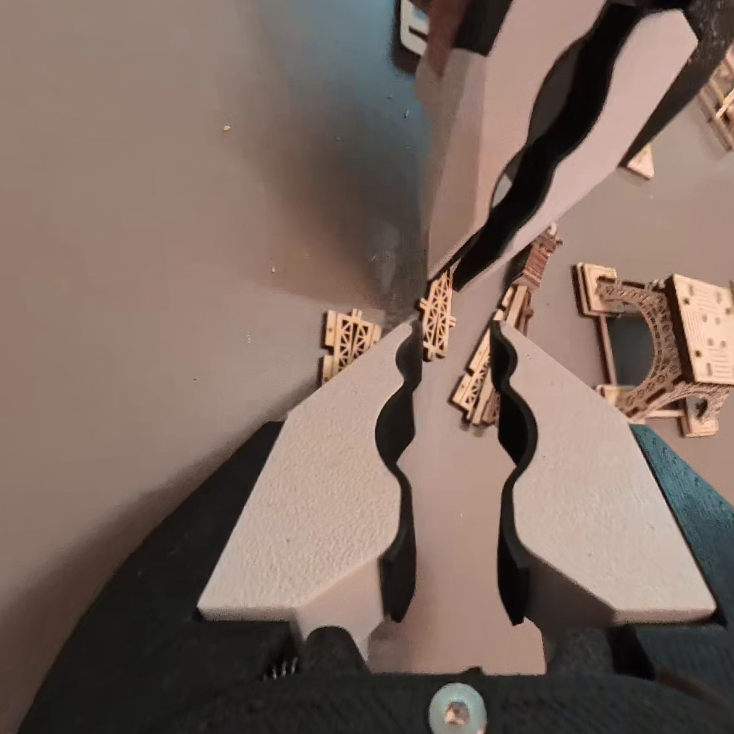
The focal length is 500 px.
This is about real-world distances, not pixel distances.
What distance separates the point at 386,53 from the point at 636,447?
0.20 meters

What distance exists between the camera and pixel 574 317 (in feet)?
0.70

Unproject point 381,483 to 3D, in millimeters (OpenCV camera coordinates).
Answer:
(4, 19, 81)

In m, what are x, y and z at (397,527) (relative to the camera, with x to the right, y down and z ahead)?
(0.006, 0.024, 0.074)

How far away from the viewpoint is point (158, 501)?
13.7cm

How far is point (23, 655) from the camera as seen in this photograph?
0.396ft

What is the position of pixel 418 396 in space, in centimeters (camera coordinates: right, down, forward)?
(2.1, 1.1, 17.3)

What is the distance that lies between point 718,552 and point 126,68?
0.638 feet

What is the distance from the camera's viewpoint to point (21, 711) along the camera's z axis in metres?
0.12

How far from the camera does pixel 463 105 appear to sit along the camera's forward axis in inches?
4.99

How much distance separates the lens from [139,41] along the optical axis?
169 millimetres

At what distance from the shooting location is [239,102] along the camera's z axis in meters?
0.18

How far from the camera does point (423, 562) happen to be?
15.8cm

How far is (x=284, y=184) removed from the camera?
0.17 metres
